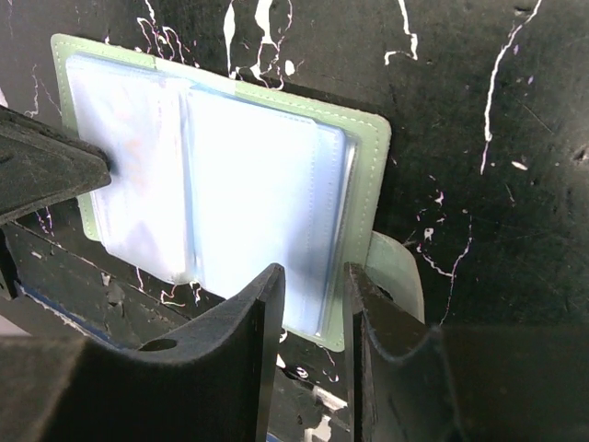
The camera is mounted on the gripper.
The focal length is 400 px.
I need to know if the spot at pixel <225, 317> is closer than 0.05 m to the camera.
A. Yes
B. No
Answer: B. No
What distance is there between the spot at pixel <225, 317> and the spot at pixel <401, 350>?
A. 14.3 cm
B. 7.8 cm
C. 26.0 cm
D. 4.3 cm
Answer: D. 4.3 cm
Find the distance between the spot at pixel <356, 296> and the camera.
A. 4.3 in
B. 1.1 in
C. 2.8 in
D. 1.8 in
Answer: A. 4.3 in
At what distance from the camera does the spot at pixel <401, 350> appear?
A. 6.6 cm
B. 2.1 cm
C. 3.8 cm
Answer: A. 6.6 cm
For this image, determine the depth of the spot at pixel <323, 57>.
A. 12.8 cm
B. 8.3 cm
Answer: A. 12.8 cm
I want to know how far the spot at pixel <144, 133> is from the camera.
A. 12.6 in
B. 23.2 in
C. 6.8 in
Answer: C. 6.8 in
